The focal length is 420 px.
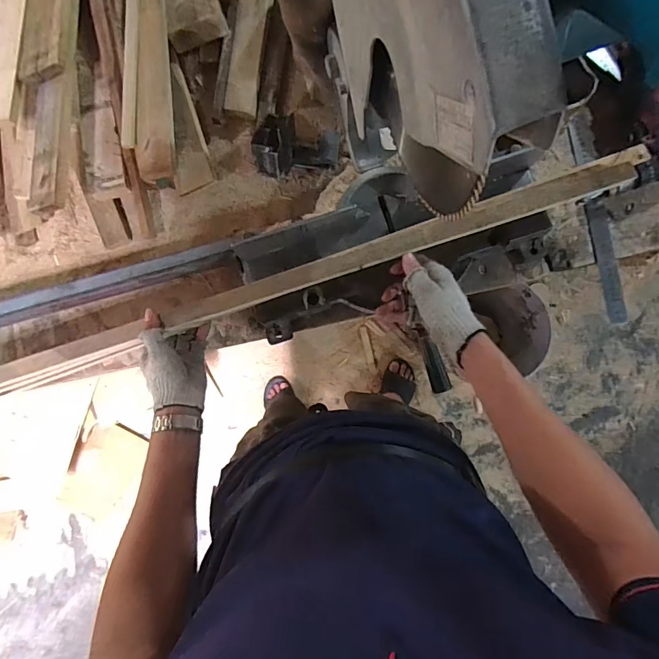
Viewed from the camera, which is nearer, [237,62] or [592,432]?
[237,62]

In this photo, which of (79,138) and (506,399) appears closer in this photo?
(506,399)

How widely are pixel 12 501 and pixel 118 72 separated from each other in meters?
1.389

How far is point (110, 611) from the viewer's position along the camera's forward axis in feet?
1.303

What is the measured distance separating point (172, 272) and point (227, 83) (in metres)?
0.313

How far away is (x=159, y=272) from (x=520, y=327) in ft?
3.339

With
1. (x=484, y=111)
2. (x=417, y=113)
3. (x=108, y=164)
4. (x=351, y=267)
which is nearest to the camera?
(x=484, y=111)

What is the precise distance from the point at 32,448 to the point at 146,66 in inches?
48.20

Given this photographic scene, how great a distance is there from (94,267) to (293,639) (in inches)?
24.75

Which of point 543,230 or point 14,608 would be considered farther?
point 14,608

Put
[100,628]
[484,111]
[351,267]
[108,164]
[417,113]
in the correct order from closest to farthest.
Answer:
1. [484,111]
2. [417,113]
3. [100,628]
4. [351,267]
5. [108,164]

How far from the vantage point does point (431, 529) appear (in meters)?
0.313

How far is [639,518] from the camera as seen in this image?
0.366 meters

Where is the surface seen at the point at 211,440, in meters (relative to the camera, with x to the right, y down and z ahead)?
(-0.386, 0.363, 1.362)

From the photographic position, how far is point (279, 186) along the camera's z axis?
683mm

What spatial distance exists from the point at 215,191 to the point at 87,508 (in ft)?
4.008

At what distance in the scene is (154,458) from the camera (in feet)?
1.606

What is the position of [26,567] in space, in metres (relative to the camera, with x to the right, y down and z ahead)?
(-0.985, 0.773, 1.353)

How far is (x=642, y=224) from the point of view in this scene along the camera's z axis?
66.9 centimetres

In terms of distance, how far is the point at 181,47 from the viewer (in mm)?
636

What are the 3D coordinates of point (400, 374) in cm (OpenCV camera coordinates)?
(23.5, 14.7, 137.5)

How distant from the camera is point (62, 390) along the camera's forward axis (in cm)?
122.8

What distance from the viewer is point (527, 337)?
1202mm
